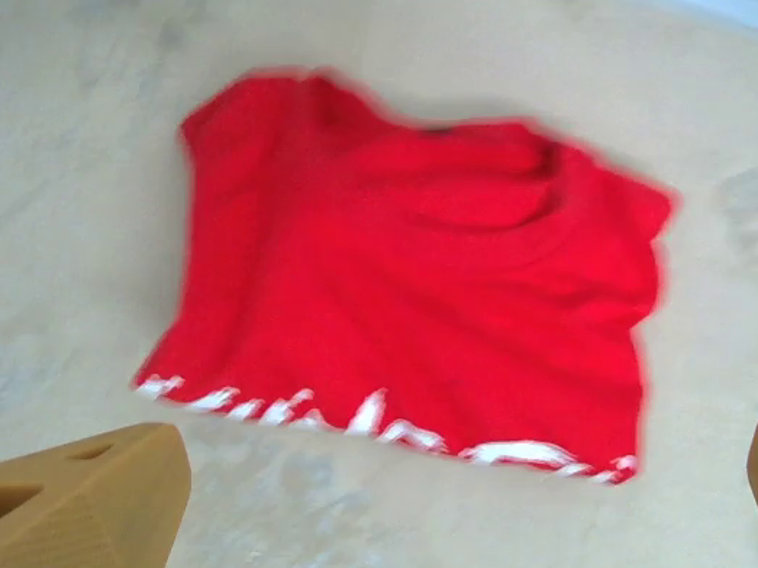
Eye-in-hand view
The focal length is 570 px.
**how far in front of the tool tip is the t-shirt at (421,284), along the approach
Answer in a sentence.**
Projected onto the approach axis, the distance from the fingertips to the t-shirt at (421,284) comes to 0.167 m.

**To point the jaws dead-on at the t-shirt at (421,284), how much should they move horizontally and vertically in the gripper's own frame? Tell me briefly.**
Go 0.020 m left and 0.069 m down.

